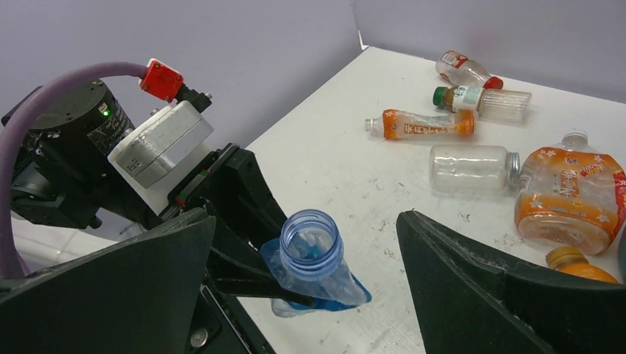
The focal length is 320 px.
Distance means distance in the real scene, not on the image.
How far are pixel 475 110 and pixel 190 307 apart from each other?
2.086ft

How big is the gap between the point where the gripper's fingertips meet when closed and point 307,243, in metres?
0.06

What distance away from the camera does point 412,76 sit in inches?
31.00

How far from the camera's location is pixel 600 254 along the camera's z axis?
1.352 ft

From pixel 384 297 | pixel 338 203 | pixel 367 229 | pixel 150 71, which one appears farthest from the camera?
pixel 338 203

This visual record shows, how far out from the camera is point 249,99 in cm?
80.9

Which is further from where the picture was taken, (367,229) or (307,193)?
(307,193)

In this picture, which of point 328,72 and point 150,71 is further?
point 328,72

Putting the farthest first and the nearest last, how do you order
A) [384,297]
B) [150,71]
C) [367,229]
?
[367,229] → [384,297] → [150,71]

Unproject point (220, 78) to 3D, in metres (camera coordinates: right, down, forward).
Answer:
(-0.208, -0.226, 0.736)

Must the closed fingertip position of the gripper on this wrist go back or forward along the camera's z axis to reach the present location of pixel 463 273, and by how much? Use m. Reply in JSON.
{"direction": "back", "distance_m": 0.061}

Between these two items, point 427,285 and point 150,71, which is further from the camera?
point 150,71

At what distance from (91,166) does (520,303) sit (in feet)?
0.83

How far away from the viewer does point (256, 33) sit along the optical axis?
74.5 centimetres

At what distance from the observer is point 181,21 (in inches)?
24.94

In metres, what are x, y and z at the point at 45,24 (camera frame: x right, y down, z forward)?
(-0.428, -0.245, 0.511)

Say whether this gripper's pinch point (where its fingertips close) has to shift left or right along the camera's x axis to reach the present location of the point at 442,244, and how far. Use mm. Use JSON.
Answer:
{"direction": "right", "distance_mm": 45}

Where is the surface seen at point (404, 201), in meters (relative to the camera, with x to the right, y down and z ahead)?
(0.164, 0.044, 0.564)

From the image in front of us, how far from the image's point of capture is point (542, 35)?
58.3 centimetres

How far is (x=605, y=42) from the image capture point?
1.708 feet

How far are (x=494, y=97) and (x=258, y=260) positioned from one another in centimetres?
56.8

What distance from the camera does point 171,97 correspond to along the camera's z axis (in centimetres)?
18.2

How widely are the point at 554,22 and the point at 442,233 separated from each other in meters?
0.65

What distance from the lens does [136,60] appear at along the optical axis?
0.61 m

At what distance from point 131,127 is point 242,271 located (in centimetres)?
13.4

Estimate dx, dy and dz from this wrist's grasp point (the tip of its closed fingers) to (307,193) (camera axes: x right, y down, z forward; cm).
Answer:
(-0.4, 1.6, 50.1)

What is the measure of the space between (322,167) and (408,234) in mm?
548
